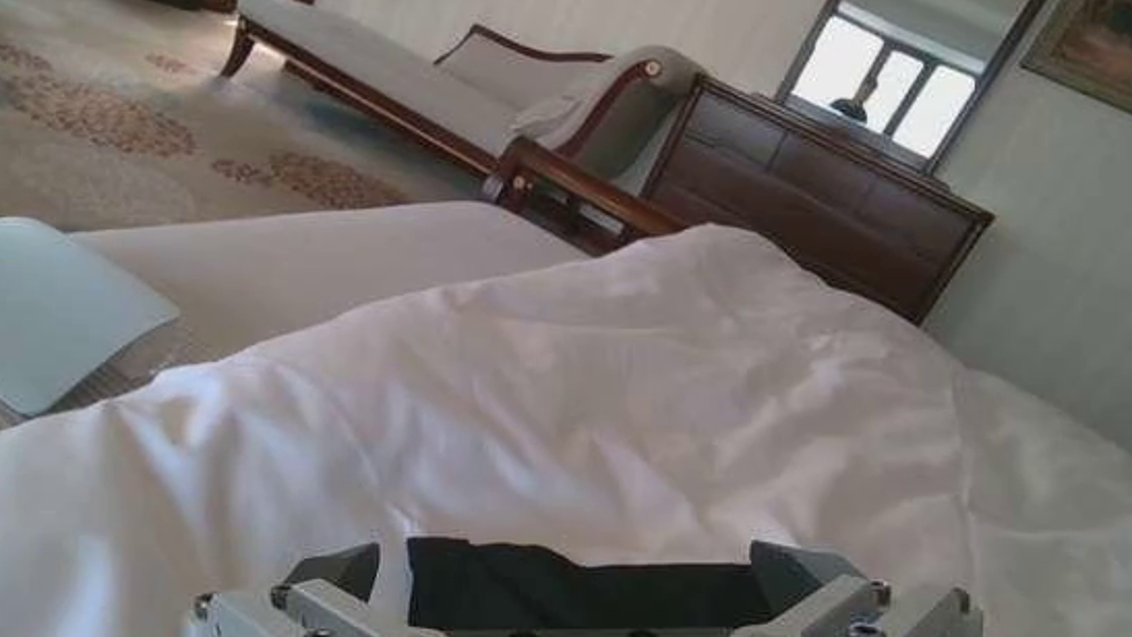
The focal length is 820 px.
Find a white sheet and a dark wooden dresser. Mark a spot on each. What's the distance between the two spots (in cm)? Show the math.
White sheet: at (673, 398), depth ≈ 68.8 cm
Dark wooden dresser: at (880, 228), depth ≈ 278.9 cm
Gap in the image plane ≈ 121.4 cm
Depth gap = 278.9 - 68.8 = 210.1 cm
Distance = √(gap in the image plane² + depth gap²) = √(121.4² + 210.1²) = 242.7 cm
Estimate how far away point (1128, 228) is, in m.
2.872
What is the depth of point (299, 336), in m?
0.460
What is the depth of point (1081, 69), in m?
2.823
